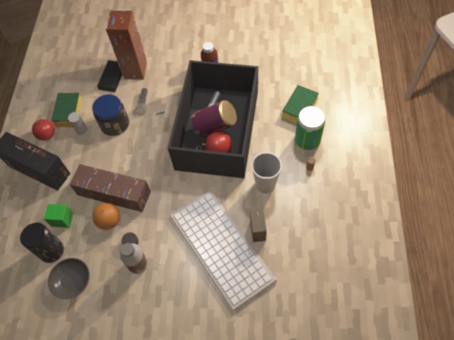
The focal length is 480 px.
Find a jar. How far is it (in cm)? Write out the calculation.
Position in the image: (111, 115)
Edge pixels: (101, 95), (120, 133)
Size in pixels = sqrt((120 - 101)^2 + (133 - 95)^2) = 42 px
Real size: about 12.0 cm
Depth = focal length * real size / size in pixels = 480 * 12.0 / 42 = 137.1 cm
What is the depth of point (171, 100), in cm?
145.9
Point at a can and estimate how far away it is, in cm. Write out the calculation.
Position in the image: (213, 118)
Edge pixels: (192, 128), (234, 110)
Size in pixels = sqrt((234 - 192)^2 + (128 - 110)^2) = 46 px
Real size: about 12.6 cm
Depth = focal length * real size / size in pixels = 480 * 12.6 / 46 = 131.5 cm
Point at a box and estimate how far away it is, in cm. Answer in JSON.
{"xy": [110, 77], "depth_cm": 148.9}
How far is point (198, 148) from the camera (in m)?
1.367
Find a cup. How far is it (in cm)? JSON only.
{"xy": [266, 169], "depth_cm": 128.9}
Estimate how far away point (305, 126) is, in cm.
125.6
